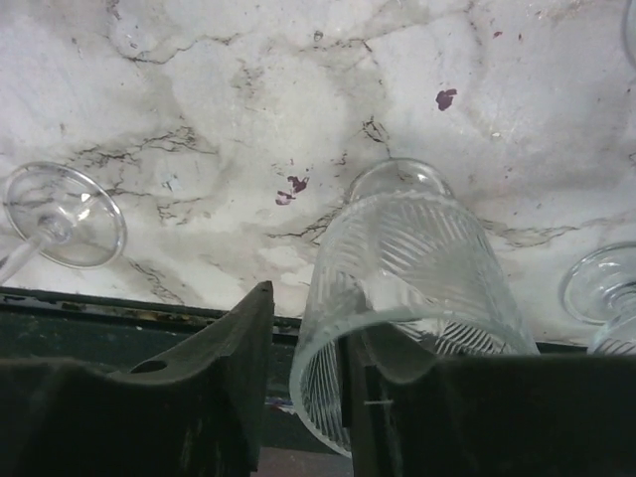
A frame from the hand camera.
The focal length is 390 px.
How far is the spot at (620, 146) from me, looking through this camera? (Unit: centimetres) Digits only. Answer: 17.3
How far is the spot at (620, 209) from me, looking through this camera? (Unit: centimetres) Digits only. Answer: 18.9
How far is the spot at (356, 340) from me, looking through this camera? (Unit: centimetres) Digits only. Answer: 9.2
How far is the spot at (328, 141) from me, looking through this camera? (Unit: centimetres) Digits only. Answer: 18.5
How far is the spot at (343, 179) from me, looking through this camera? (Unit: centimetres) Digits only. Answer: 19.4
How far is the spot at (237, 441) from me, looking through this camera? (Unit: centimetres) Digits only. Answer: 8.6
